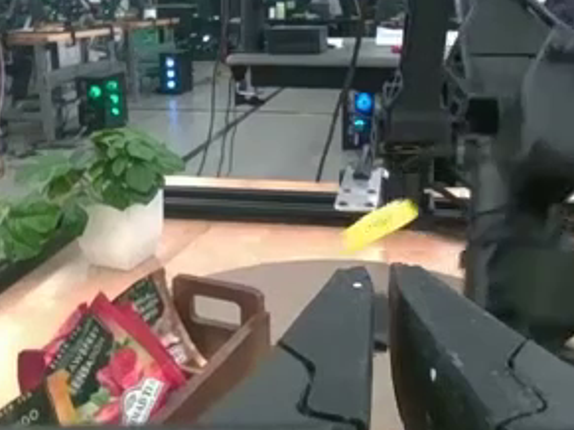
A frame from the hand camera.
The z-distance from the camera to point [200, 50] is 476.6 cm.
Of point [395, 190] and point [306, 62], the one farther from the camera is point [306, 62].
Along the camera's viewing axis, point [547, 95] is 29.6 cm out.
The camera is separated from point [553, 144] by 28.7 cm.
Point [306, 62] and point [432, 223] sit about 59.4 cm from each other.
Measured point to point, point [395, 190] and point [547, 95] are 44.2 cm apart.
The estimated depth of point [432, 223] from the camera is 73.0 cm.
